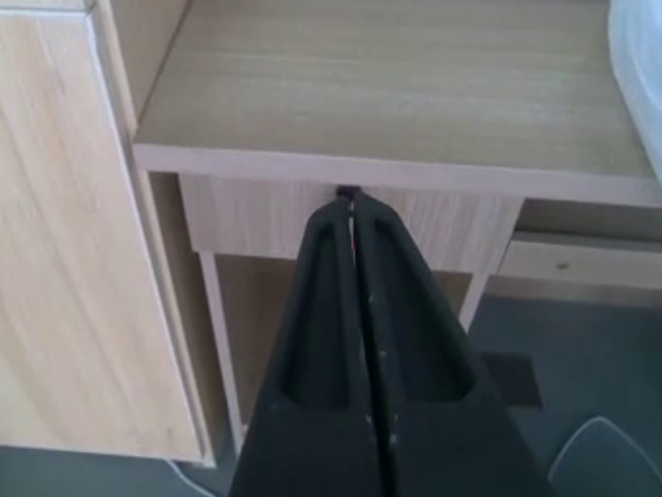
From the viewpoint, point (563,348) is farther than point (4,464) by approximately 25 cm.
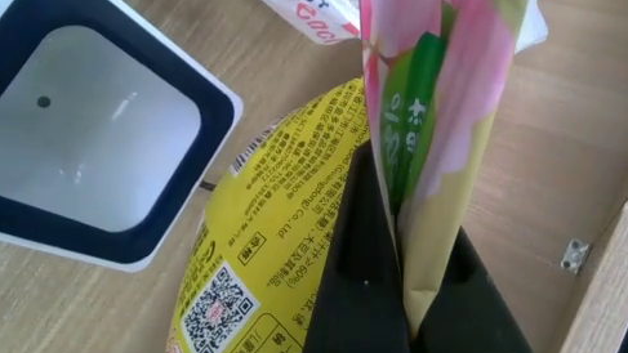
From the viewpoint, point (138,318) is farther than point (387,302) by approximately 24 cm.
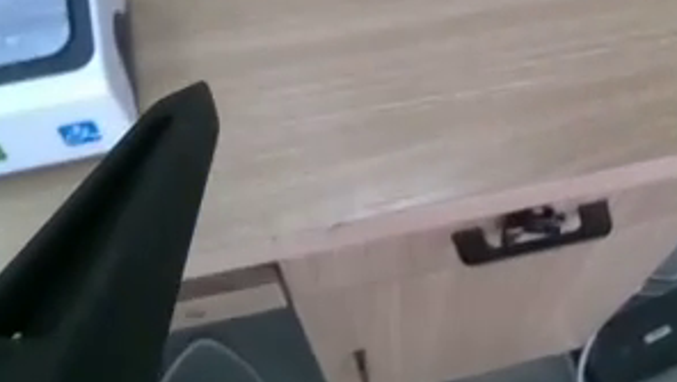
From the viewpoint, point (209,351) is farther than point (611,122) by approximately 69 cm.
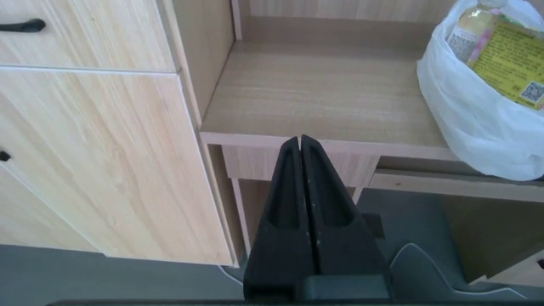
From the viewpoint, point (140,78) is farther than point (72,17) by approximately 6 cm.
